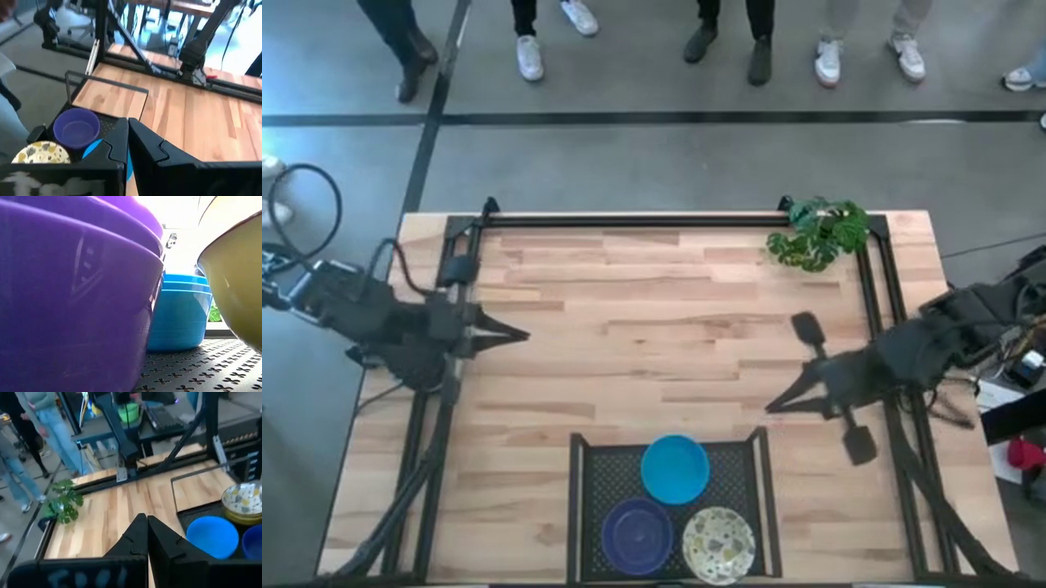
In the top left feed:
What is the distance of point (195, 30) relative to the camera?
1.609 metres

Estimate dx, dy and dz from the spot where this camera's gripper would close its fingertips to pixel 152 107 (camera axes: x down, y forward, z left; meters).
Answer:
(0.015, 0.518, -0.071)

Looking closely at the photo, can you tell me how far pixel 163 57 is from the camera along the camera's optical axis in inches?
34.44

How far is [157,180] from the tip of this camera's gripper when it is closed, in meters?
0.050

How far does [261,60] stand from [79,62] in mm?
2019

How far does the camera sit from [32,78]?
1746 mm

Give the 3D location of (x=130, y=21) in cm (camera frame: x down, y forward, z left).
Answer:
(-81.3, 187.2, 0.6)

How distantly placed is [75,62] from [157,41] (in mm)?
1214

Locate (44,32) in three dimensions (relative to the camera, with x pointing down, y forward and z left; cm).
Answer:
(-27.8, 72.2, 36.9)

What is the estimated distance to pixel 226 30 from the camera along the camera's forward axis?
347.6 cm

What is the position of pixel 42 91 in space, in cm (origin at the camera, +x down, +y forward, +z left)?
(-6.1, 163.7, 85.5)

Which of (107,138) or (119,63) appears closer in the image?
(107,138)

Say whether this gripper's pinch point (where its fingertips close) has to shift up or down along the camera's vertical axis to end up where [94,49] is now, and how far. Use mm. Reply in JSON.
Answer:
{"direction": "up", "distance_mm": 212}

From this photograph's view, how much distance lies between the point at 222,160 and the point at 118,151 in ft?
1.817

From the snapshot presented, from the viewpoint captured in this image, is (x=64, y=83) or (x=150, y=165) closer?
(x=150, y=165)

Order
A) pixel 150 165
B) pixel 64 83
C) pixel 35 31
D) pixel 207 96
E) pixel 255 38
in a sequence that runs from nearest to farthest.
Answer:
pixel 150 165
pixel 207 96
pixel 64 83
pixel 35 31
pixel 255 38

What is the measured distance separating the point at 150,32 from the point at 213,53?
98.2cm

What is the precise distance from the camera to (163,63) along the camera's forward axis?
83.0cm

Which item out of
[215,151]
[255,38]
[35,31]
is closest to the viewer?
[215,151]

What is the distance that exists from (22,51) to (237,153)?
2.377 meters

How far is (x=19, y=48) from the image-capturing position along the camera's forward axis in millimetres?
2119

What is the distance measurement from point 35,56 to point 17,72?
369 millimetres

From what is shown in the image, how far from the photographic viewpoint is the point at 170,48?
2472mm

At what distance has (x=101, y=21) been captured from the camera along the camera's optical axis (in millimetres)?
634

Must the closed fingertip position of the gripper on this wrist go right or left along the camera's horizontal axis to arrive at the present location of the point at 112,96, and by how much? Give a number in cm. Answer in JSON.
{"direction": "left", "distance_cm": 6.7}

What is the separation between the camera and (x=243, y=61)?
2.709 m
